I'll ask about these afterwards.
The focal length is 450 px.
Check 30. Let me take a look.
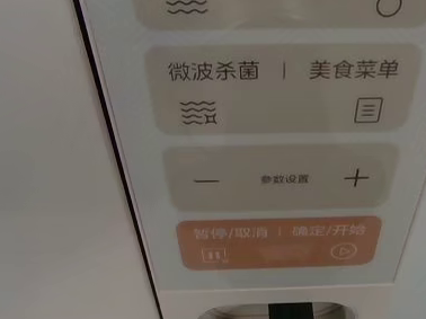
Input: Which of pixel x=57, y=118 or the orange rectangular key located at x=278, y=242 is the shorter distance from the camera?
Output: Pixel x=57, y=118.
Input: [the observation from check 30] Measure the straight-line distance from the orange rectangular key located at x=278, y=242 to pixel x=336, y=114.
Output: 47 millimetres.
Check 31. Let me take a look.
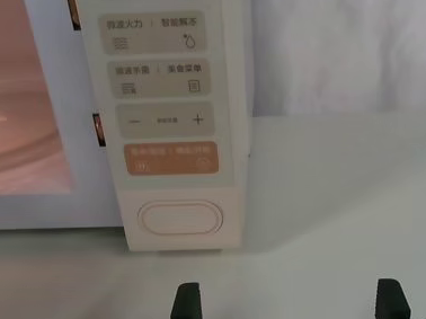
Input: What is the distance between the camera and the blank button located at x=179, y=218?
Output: 307 millimetres.
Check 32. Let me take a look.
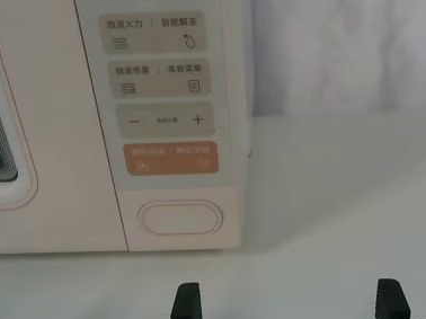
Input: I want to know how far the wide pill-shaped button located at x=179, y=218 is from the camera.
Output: 307 millimetres.
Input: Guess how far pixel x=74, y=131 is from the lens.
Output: 283 millimetres.
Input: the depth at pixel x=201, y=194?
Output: 296 millimetres.
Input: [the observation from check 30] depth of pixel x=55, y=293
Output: 153 millimetres.
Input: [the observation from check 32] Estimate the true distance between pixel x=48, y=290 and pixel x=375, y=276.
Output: 224 millimetres.
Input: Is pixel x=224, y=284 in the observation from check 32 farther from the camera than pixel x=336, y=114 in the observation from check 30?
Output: Yes.
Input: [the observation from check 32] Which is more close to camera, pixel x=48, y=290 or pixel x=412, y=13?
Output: Pixel x=48, y=290.
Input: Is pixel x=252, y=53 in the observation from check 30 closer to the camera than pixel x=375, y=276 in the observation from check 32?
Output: Yes.
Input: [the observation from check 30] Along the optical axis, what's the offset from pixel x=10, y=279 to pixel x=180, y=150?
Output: -41 millimetres.
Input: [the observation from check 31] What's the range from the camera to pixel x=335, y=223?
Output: 352 millimetres.
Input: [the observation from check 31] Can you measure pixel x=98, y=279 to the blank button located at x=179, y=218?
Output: 74 millimetres.
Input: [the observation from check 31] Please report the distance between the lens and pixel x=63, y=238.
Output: 367 millimetres.
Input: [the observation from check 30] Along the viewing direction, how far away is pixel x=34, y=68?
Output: 97 millimetres.
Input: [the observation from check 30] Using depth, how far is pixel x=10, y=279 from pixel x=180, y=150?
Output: 80 millimetres.
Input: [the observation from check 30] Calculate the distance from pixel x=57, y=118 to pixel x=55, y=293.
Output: 74 millimetres.
